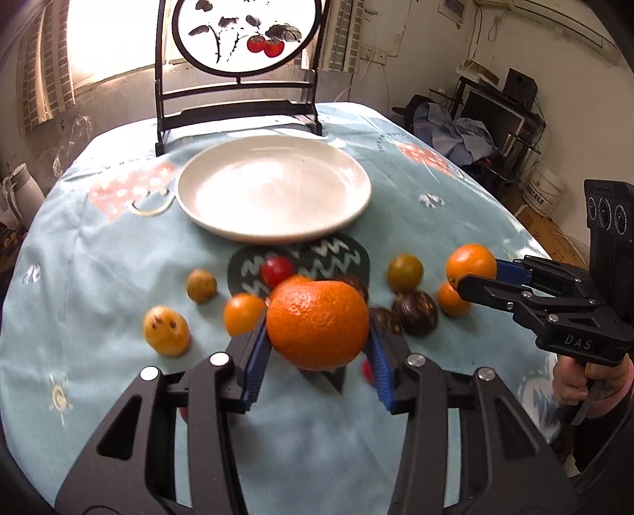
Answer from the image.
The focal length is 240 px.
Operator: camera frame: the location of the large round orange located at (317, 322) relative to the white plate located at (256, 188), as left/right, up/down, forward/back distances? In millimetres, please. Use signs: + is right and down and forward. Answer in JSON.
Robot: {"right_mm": 82, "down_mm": 111, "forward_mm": -228}
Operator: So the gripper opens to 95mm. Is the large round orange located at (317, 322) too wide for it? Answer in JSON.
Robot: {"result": false}
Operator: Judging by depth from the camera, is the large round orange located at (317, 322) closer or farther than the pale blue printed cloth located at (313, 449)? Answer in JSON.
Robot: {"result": "closer"}
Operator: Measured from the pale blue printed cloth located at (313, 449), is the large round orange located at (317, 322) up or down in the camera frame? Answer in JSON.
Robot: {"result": "up"}
